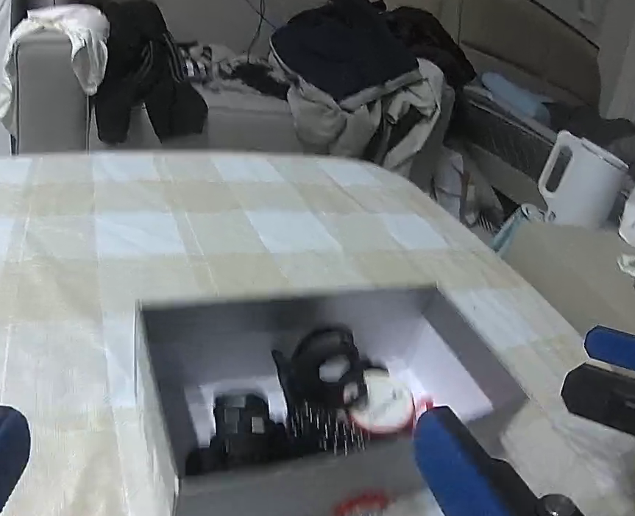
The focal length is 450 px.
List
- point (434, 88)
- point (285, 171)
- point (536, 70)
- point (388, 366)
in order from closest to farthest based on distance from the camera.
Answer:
point (388, 366)
point (285, 171)
point (434, 88)
point (536, 70)

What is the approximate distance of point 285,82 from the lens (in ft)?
4.24

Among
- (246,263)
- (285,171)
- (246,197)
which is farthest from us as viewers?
(285,171)

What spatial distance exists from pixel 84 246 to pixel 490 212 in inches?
70.58

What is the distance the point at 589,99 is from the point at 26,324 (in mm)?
3756

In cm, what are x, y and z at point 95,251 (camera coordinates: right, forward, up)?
(-17.3, 32.5, 0.7)

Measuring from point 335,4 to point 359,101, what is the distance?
386 millimetres

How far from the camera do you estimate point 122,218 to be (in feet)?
1.23

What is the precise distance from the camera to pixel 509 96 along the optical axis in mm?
1993

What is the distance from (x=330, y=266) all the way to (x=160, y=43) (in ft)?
3.62

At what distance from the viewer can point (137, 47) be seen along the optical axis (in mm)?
1105

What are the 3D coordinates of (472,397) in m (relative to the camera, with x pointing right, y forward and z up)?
(0.094, 0.248, -0.079)

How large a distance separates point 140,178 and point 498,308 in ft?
1.28

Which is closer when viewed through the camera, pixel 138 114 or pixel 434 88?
pixel 138 114

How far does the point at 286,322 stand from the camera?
9.43 inches

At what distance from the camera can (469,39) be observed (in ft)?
7.09

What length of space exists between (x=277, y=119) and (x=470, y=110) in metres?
1.25

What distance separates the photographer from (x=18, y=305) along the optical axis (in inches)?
9.89

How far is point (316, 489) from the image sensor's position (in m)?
0.16

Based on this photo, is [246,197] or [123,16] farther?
[123,16]

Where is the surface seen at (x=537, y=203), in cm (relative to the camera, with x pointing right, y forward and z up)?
(97.8, 181.5, 24.2)

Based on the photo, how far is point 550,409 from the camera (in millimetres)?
307

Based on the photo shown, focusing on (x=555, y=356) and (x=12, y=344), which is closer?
(x=12, y=344)
